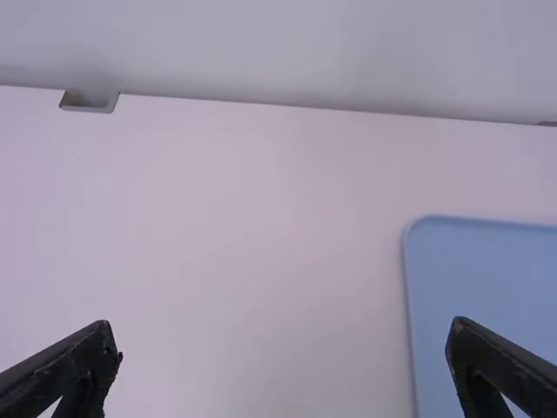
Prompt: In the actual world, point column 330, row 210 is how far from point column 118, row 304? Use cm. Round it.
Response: I'd say 22 centimetres.

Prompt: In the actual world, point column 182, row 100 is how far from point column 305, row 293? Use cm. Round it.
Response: I'd say 27 centimetres.

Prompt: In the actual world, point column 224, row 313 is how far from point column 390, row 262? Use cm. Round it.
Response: I'd say 16 centimetres.

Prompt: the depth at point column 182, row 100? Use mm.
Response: Roughly 412 millimetres.

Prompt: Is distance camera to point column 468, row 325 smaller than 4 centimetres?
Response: no

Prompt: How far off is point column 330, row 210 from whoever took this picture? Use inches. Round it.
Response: Approximately 14 inches.

